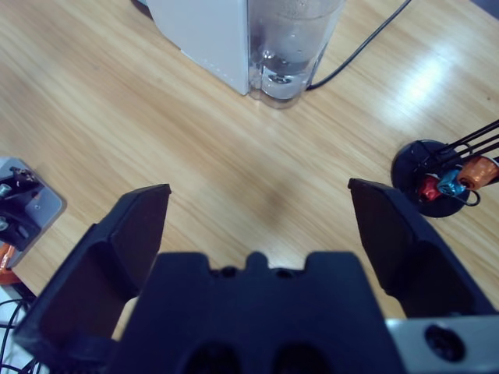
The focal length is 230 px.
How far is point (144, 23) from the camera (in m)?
0.364
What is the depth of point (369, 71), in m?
0.358
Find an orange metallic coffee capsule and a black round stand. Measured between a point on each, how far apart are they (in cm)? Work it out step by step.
Orange metallic coffee capsule: pixel (479, 171), depth ≈ 22.5 cm
Black round stand: pixel (415, 160), depth ≈ 32.2 cm
Difference across the image ≈ 2.7 cm
Depth difference = 32.2 - 22.5 = 9.7 cm
Distance = √(difference across the image² + depth difference²) = √(2.7² + 9.7²) = 10.1 cm
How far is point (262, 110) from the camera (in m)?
0.341
